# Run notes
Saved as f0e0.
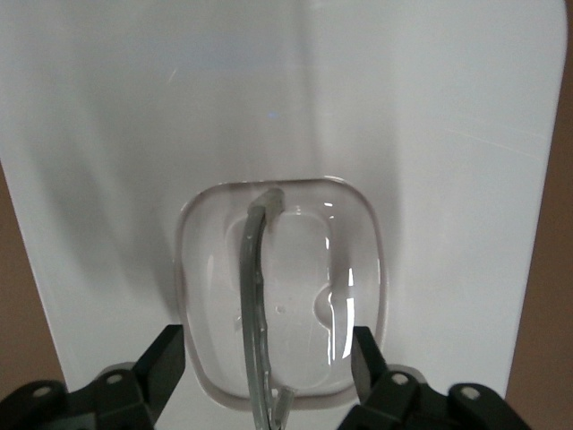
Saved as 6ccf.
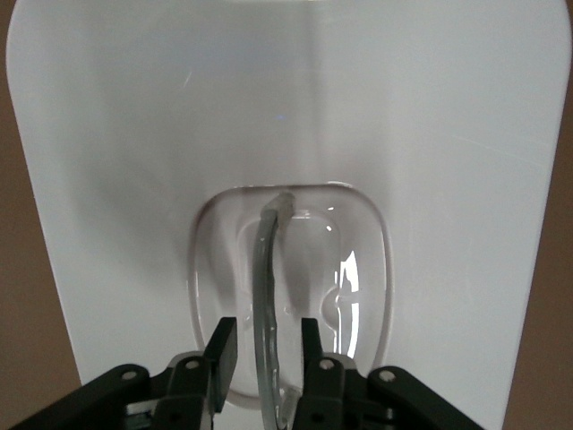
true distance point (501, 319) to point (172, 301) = 0.18 metres
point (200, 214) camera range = 0.18 metres
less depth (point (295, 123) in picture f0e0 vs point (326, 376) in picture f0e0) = point (295, 123) in picture f0e0
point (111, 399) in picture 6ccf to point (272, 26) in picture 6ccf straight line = 0.15 metres
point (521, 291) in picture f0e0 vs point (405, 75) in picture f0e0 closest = point (405, 75) in picture f0e0
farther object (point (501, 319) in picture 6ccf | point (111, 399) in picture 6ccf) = point (501, 319) in picture 6ccf
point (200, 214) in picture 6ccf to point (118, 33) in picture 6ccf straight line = 0.09 metres
